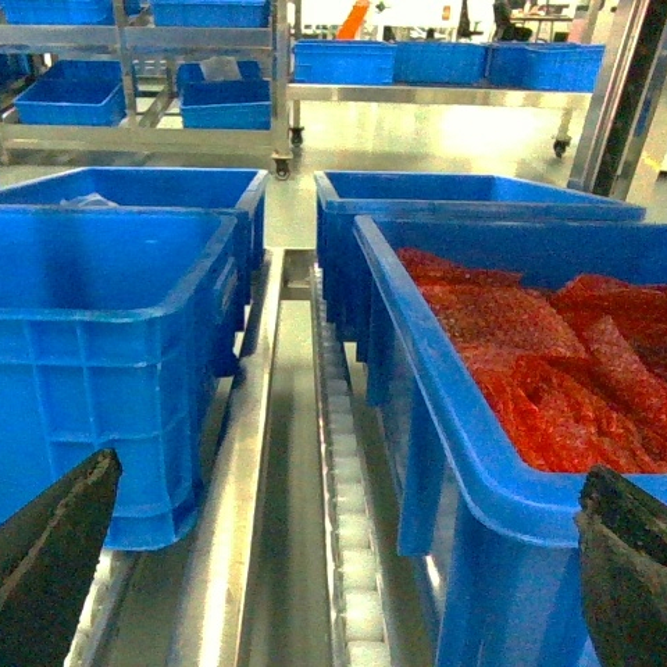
alignment offset from the tool axis to the small blue bin located at (492, 596)	right by 6.9 cm, down by 11.3 cm
fingers to the small blue bin located at (492, 596) forward along the approach axis	5.6 cm
